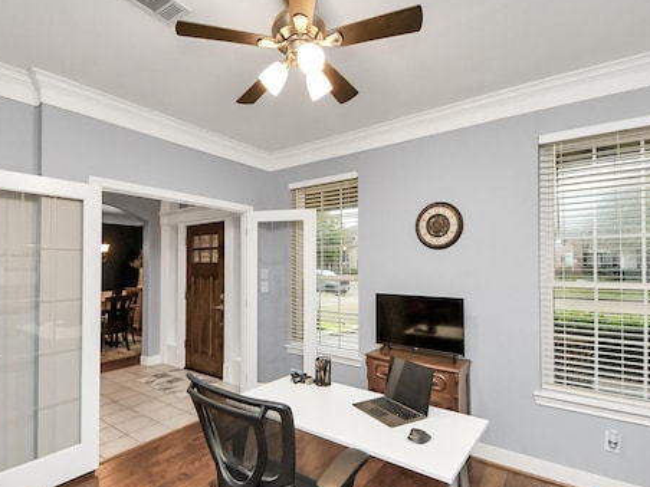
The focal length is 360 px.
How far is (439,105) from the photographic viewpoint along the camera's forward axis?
3.09 m

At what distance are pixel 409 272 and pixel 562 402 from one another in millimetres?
1439

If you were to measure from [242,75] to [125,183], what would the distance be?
1.33 metres

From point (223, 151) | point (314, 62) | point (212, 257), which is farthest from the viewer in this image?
point (212, 257)

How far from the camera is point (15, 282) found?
2258mm

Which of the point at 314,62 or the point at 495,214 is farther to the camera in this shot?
the point at 495,214

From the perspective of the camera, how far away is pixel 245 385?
12.9ft

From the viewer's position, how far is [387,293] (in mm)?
3395

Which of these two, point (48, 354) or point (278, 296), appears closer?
point (48, 354)

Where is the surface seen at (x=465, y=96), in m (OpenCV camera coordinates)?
(1.09, -1.15, 2.95)

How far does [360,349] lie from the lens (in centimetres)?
356

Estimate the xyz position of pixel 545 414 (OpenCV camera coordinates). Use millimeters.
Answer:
(1586, 1246, 2700)

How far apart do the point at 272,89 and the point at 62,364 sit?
2410mm

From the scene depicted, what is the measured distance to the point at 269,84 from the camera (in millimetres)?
1794

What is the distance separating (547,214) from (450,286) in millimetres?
882

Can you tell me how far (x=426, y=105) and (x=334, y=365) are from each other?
8.59 ft

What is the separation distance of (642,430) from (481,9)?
2752 mm

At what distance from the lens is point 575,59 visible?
248cm

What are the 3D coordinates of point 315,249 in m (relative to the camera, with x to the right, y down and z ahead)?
(-0.12, 0.07, 3.86)

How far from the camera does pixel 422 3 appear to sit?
1.92 meters

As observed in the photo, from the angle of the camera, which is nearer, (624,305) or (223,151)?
(624,305)

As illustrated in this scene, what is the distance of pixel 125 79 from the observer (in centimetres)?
254

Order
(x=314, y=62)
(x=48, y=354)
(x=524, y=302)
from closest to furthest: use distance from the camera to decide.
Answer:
1. (x=314, y=62)
2. (x=48, y=354)
3. (x=524, y=302)
